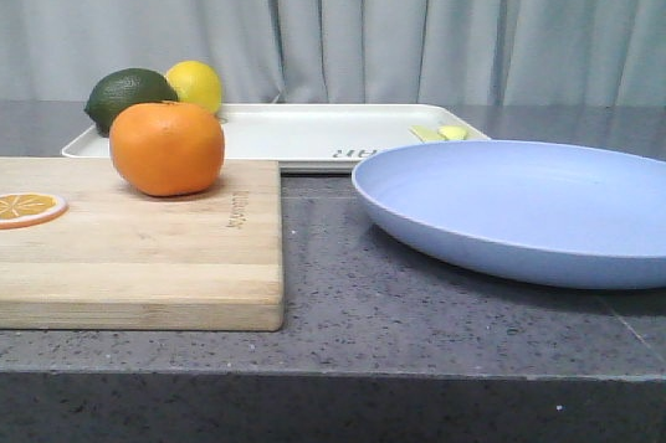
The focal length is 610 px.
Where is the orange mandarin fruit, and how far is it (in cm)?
(155, 148), 36.7 cm
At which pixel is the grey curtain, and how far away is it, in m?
(265, 40), 0.794 m
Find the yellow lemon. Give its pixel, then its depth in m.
(193, 82), 0.644 m
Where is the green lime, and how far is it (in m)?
(118, 89), 0.588 m
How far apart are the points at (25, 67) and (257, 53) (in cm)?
31.8
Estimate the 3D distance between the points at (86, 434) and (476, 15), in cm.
77.2
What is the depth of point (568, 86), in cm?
83.0
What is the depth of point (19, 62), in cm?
82.7
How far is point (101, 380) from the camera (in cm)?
24.7
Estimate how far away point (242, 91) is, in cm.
85.4
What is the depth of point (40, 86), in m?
0.846
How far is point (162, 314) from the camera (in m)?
0.267
